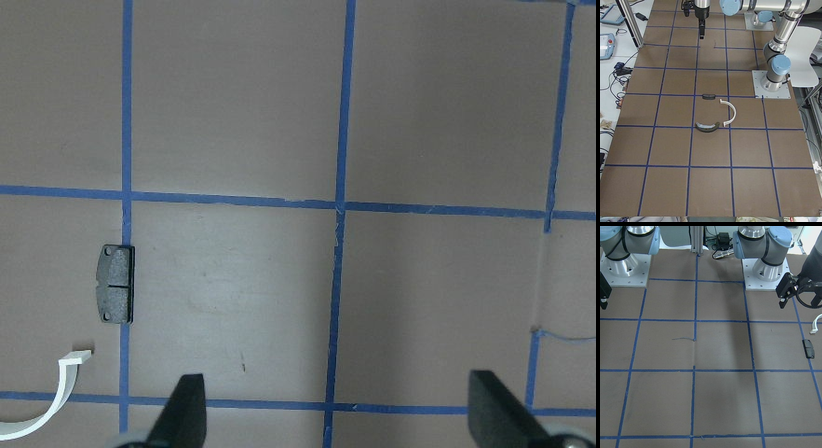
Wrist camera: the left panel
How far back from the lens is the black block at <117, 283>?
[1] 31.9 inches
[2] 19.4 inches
2
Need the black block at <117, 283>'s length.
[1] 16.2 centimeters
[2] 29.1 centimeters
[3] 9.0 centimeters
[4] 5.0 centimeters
3
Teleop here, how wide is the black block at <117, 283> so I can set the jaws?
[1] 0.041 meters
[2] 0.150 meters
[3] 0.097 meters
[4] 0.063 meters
1
